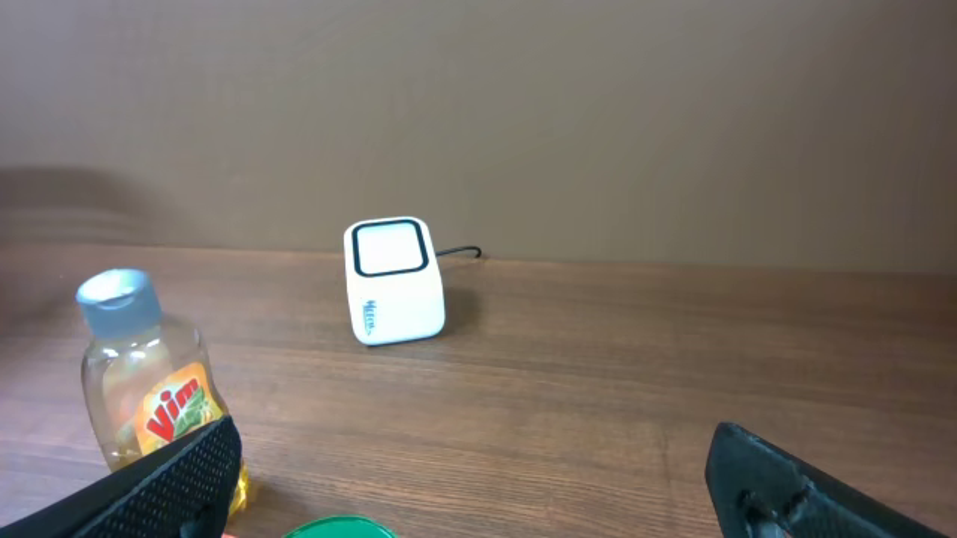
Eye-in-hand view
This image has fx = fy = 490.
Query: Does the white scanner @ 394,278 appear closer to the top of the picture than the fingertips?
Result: Yes.
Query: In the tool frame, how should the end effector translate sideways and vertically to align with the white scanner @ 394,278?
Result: Left by 7.9 cm; down by 13.3 cm.
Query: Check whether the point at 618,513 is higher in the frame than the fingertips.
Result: No.
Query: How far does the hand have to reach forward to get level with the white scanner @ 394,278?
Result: 34.9 cm.
